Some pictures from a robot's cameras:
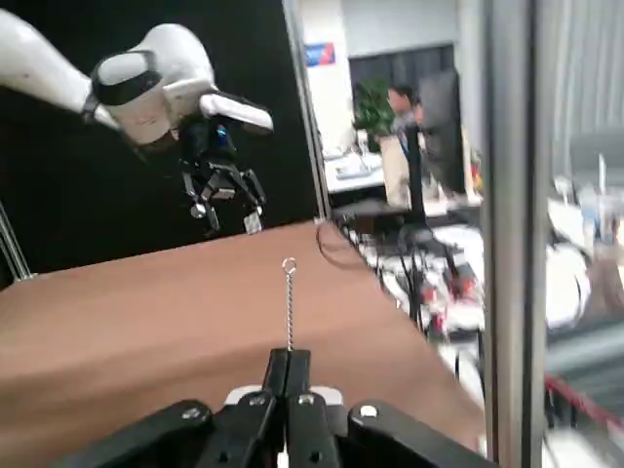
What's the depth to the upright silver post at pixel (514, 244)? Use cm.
Close to 25.3 cm.
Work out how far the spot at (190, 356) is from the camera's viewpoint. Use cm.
About 71.9 cm.
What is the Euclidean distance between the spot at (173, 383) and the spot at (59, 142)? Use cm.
Somewhere around 107.5 cm.
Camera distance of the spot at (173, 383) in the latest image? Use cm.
Looks like 64.8 cm.
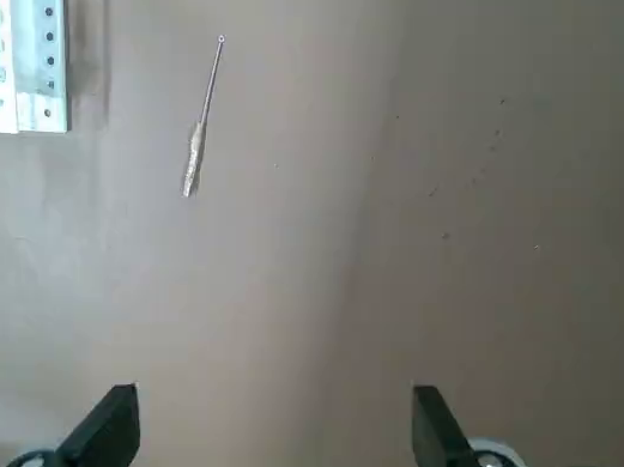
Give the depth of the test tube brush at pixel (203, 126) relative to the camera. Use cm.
Depth: 56.3 cm.
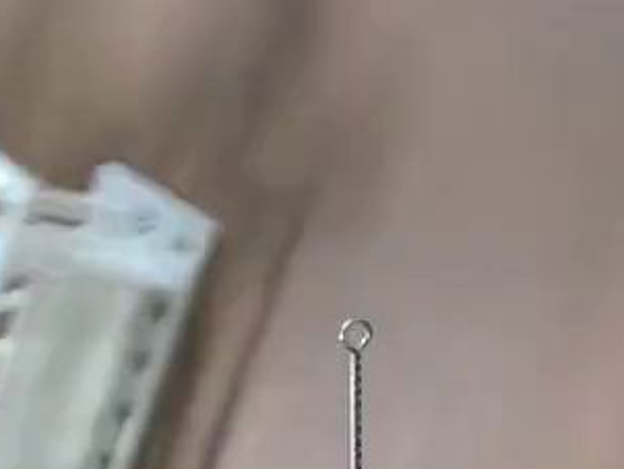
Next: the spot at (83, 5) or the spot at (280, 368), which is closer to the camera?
The closer one is the spot at (280, 368).
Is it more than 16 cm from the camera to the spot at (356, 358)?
yes
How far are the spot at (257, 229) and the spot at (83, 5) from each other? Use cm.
Close to 20.3 cm.
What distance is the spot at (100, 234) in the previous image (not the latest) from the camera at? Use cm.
Depth: 59.7 cm.
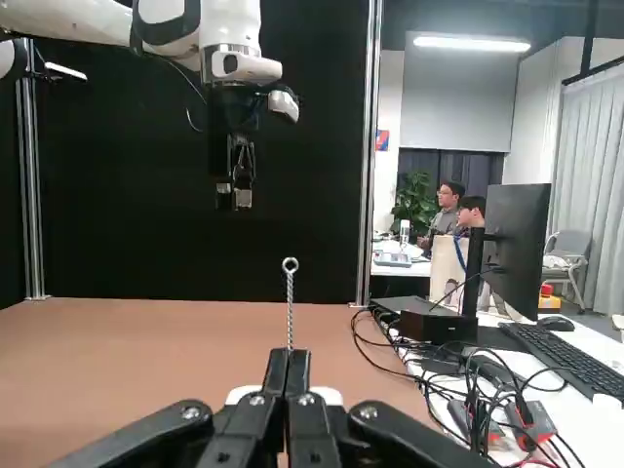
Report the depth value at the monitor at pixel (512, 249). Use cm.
I'd estimate 98.9 cm.
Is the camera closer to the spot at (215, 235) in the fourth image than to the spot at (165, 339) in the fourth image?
no
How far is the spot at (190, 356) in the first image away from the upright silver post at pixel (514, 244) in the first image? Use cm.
roughly 63.7 cm
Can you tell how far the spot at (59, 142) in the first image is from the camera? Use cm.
129.3 cm.
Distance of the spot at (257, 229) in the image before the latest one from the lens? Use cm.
35.4 cm from the camera.
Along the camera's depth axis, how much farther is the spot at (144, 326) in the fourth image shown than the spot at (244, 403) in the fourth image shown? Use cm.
It's 98.5 cm deeper.
